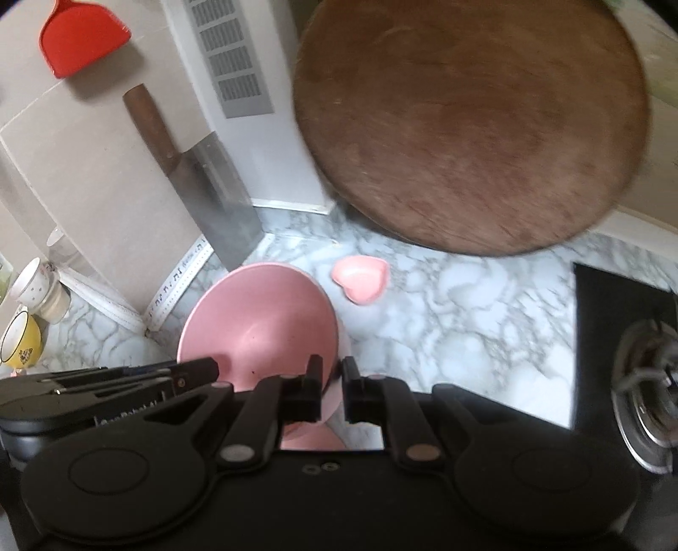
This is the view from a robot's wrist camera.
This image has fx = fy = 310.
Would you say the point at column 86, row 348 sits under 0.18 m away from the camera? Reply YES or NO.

NO

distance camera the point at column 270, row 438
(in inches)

2.5 in

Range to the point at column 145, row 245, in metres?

0.337 m

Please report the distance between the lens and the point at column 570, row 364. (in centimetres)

28.2 cm

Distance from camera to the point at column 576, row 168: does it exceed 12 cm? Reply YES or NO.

YES

